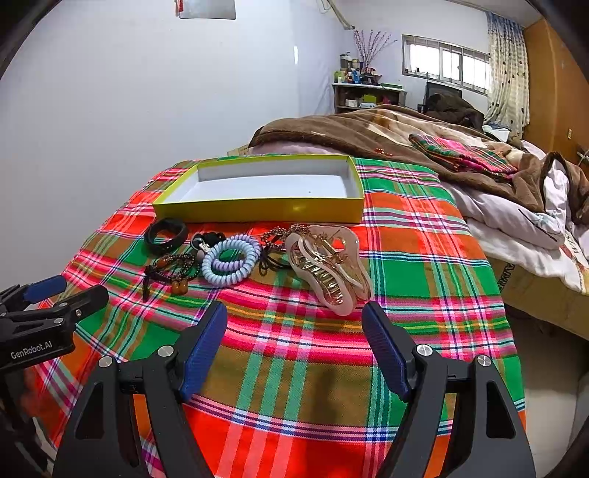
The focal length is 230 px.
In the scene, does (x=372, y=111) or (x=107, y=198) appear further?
(x=372, y=111)

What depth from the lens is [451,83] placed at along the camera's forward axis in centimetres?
150.0

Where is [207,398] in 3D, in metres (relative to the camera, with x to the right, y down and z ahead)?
(-0.058, 0.102, 0.119)

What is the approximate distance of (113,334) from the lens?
153mm

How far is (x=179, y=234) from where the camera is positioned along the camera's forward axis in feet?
0.80

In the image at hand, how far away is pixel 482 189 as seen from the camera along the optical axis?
399 mm

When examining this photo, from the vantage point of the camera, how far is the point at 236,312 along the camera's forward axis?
0.573 ft

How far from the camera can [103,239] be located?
0.27 meters

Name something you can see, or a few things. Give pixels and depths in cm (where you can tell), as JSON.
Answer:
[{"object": "pale blue spiral hair tie", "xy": [231, 260]}, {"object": "shallow yellow box", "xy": [257, 209], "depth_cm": 26.2}, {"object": "black wristband", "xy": [165, 235]}]

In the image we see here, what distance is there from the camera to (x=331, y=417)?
0.357ft

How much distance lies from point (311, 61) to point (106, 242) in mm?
2091

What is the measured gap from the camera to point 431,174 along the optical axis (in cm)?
36.3

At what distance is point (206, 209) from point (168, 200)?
9.6 centimetres

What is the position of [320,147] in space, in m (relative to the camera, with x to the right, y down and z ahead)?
(0.070, -0.252, 0.536)

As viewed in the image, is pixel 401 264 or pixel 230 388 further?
pixel 401 264

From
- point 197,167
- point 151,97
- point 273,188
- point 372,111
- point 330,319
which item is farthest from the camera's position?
point 372,111

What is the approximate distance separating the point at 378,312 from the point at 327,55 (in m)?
2.50

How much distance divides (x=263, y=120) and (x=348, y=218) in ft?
4.62
